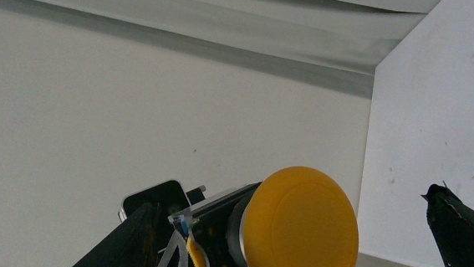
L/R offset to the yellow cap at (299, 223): right: 0.4 cm
